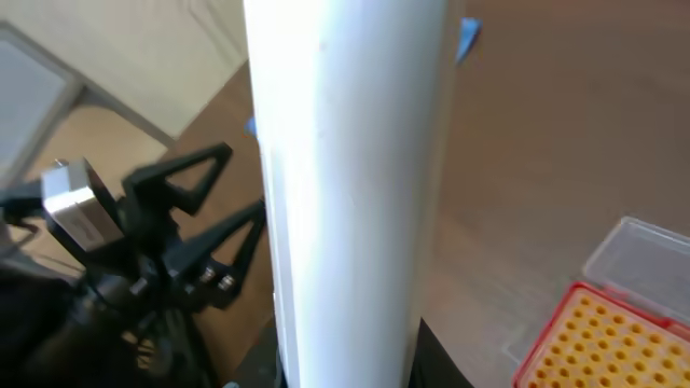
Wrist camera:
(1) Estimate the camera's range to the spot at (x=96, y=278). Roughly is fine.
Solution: 10 inches
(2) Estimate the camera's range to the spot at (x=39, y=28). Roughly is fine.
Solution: 37 inches
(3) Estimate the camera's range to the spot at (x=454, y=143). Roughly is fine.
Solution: 16 inches
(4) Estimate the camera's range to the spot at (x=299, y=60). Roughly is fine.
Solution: 2 inches
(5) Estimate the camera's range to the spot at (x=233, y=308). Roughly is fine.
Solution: 18 inches
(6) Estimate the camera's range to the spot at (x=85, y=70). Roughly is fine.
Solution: 41 inches
